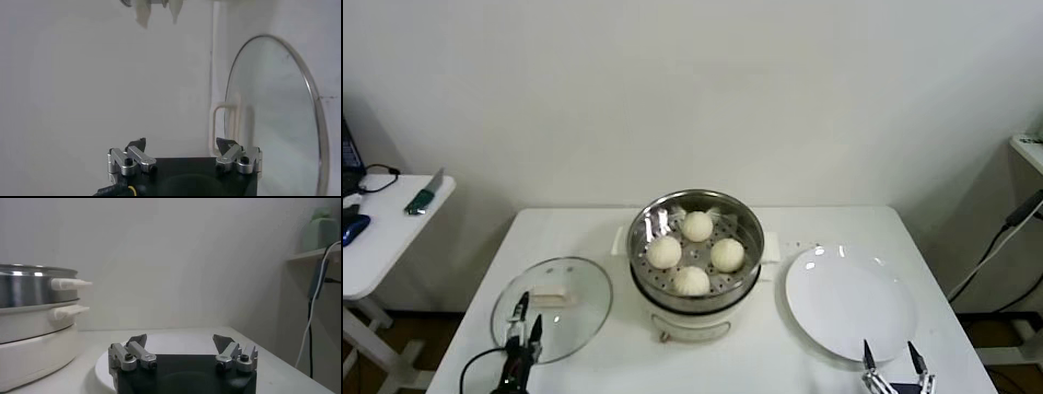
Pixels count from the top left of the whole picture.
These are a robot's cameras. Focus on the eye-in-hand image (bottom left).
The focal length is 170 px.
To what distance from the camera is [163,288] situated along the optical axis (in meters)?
0.732

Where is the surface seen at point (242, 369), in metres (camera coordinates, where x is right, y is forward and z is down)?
(0.058, 0.143, 0.060)

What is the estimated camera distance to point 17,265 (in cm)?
29.9

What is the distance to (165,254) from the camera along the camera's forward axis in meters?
0.719

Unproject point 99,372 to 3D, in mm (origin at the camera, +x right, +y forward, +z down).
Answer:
(-130, 309, 134)

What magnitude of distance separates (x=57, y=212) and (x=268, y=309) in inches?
38.81

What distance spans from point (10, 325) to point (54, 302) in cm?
7.8

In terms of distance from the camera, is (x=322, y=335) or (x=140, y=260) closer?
(x=140, y=260)

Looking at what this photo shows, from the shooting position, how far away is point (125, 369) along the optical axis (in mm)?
141

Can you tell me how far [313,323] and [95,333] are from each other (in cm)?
101.3

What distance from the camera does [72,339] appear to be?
41.4 cm

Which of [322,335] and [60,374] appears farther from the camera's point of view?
[322,335]

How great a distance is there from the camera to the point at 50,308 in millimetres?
346

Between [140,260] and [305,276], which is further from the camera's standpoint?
[305,276]

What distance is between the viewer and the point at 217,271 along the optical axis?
757mm

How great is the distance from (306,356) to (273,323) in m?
0.244

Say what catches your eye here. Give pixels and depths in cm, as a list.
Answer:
- steamer [27, 285]: 30.9 cm

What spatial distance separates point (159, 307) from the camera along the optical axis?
737mm
